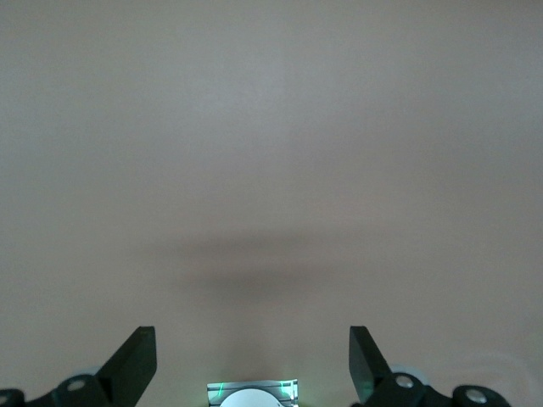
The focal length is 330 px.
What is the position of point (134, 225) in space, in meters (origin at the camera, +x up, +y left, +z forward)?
(-0.036, 0.270, 0.635)

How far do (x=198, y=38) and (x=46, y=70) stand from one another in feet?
0.907

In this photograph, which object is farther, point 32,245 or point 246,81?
point 32,245

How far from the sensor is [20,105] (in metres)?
0.588

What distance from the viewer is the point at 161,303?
2.181 ft

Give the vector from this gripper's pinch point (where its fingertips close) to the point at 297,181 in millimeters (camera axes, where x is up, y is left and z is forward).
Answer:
(112, -55, 465)

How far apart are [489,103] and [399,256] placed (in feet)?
1.103

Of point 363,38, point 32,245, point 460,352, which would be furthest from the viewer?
point 460,352

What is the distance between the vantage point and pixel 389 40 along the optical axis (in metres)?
0.588

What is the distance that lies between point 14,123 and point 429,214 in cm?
80.0

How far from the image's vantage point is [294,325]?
2.240ft

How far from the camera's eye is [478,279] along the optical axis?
67.7cm

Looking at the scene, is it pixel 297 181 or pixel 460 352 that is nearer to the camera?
pixel 297 181

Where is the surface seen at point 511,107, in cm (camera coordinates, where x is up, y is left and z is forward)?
(18.9, -44.8, 61.6)

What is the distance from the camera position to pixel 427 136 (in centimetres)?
62.2

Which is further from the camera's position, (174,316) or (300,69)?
(174,316)

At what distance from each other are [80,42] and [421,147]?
648mm

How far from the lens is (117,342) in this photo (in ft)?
2.222

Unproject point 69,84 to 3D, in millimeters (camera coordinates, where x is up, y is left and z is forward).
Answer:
(221, 368, 585)

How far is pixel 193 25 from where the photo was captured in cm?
57.3

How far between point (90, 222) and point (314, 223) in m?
0.434

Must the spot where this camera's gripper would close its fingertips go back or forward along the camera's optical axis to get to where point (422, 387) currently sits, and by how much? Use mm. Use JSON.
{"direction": "back", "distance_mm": 64}

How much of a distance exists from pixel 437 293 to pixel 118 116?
2.359 feet

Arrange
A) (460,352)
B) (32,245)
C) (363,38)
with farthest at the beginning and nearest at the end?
(460,352), (32,245), (363,38)

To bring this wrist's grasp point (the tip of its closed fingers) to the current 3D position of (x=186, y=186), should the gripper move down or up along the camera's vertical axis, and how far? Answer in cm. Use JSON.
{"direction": "up", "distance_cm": 10.1}

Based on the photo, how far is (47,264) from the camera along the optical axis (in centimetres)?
64.3

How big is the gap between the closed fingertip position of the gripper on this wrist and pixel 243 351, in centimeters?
58.1
